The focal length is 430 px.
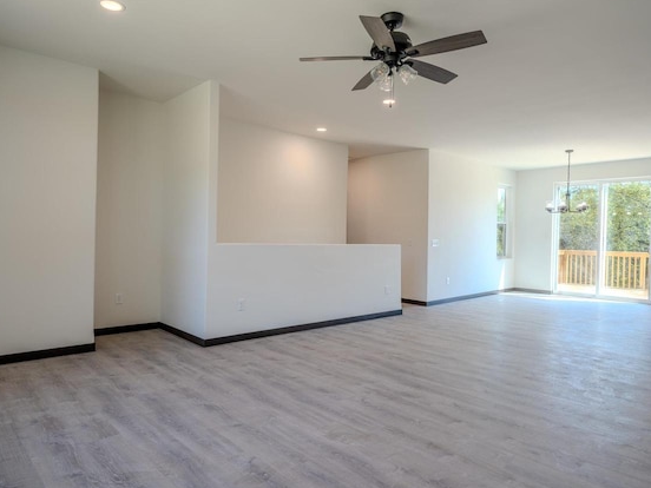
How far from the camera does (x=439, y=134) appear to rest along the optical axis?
6.56 m

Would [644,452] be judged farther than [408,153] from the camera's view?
No

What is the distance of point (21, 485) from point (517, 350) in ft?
14.1

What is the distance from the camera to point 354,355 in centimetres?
434

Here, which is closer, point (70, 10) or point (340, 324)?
point (70, 10)

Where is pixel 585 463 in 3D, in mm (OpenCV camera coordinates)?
(1380, 1167, 2300)

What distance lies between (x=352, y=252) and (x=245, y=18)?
3.47 metres

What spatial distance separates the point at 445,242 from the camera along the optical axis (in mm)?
7873

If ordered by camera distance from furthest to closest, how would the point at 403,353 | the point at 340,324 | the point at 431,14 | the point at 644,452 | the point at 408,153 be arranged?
the point at 408,153
the point at 340,324
the point at 403,353
the point at 431,14
the point at 644,452

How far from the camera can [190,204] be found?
15.8 ft

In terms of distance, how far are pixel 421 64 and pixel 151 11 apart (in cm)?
195

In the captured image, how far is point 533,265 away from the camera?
9.53m

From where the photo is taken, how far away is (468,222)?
837 centimetres

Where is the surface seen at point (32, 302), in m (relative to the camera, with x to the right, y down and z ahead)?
(-2.65, 0.53, 3.94)

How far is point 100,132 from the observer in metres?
4.91

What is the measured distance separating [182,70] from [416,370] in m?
3.60

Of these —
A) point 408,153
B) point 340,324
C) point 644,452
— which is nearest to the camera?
point 644,452

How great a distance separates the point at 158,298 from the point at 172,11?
11.3ft

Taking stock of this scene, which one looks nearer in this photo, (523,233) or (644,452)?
(644,452)

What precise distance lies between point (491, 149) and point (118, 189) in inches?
233

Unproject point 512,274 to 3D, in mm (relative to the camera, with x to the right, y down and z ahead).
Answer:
(4213, 678, 9770)

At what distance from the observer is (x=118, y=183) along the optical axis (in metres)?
5.05

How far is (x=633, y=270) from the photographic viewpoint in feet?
27.4
